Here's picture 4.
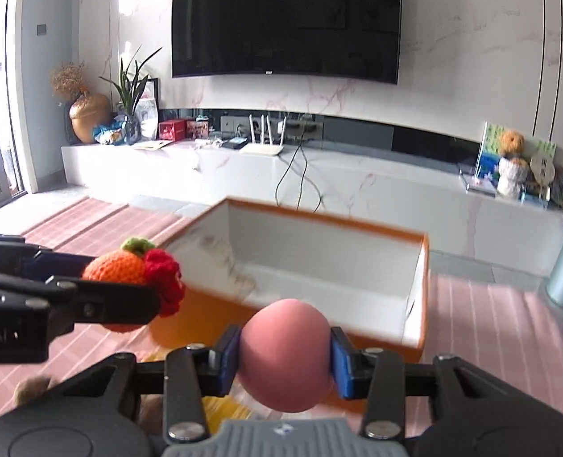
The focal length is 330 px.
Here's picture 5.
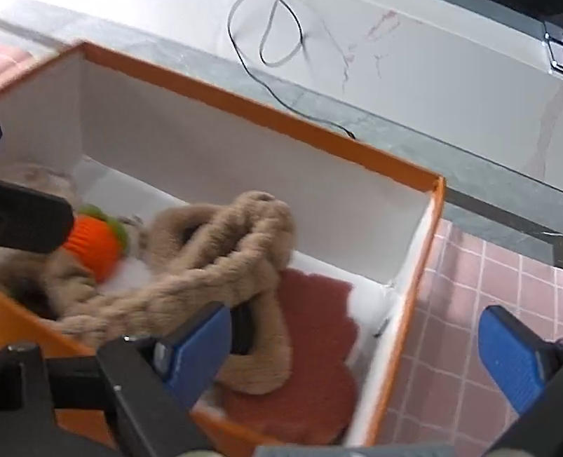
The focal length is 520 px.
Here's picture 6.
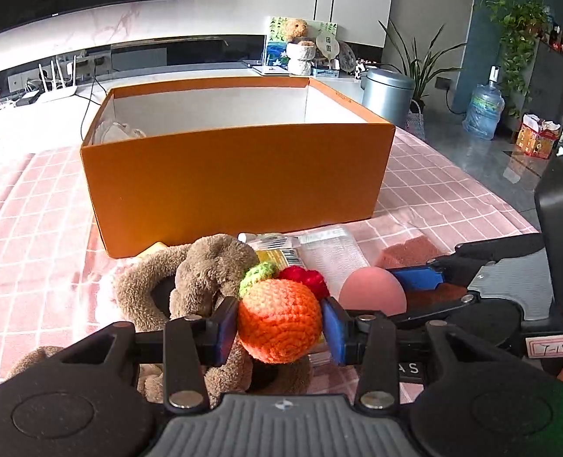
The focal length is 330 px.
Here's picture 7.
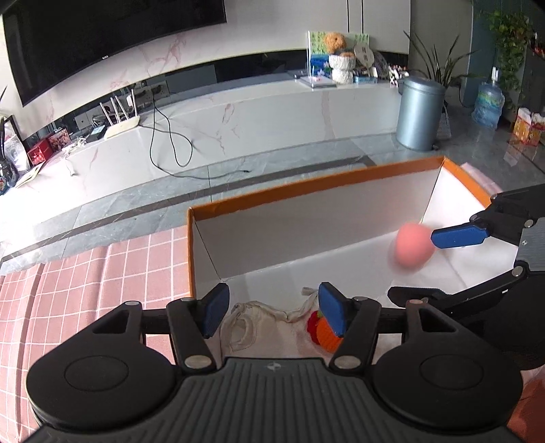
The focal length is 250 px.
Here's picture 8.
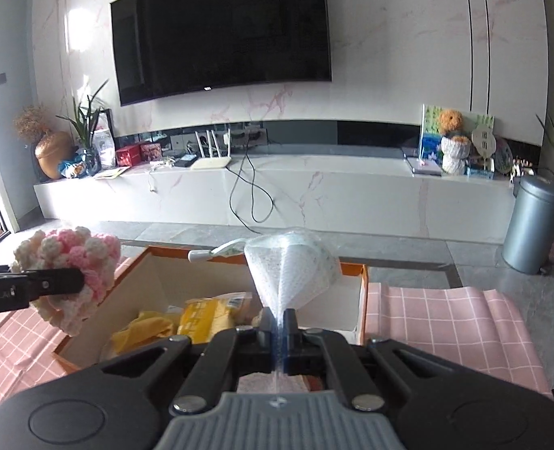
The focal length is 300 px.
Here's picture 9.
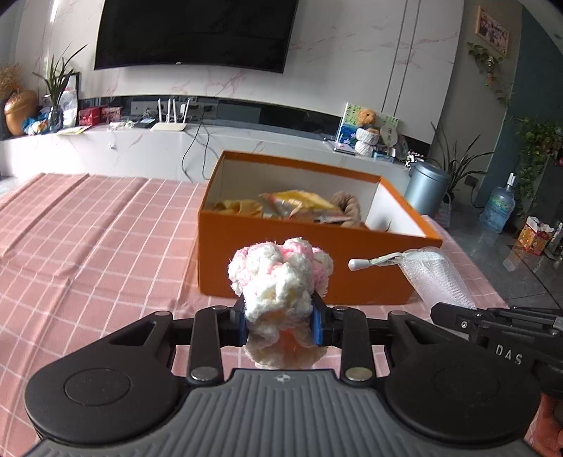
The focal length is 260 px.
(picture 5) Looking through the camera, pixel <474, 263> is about 0.440 m away.
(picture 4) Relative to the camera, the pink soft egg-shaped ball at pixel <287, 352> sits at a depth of 0.117 m.
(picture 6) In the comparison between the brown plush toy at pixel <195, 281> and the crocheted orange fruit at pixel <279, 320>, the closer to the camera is the crocheted orange fruit.
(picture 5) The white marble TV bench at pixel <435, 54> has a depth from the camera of 1.220 m.
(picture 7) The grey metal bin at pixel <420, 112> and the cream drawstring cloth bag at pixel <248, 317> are 1.359 m apart.
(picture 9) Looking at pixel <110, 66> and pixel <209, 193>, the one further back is pixel <110, 66>.
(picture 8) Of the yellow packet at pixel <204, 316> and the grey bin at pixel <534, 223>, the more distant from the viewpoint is the grey bin.
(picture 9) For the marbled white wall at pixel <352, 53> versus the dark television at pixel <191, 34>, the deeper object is the marbled white wall.
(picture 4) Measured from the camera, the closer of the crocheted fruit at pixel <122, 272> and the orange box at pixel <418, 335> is the crocheted fruit.
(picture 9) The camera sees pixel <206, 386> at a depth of 0.057 m.
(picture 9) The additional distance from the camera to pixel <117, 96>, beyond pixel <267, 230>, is 1.031 m.
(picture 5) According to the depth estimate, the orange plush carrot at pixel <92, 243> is 0.313 m from the camera.
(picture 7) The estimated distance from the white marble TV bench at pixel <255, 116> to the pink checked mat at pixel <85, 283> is 1.054 m.
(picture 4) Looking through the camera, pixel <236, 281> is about 0.452 m away.
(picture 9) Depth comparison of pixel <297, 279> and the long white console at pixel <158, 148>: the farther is the long white console at pixel <158, 148>.
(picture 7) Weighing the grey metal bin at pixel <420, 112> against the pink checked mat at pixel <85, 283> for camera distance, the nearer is the pink checked mat.
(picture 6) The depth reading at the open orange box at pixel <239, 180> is 0.277 m.
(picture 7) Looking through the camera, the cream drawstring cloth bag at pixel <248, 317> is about 0.220 m away.
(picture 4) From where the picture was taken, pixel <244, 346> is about 0.123 m away.
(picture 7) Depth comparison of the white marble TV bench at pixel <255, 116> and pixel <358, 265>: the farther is the white marble TV bench at pixel <255, 116>.
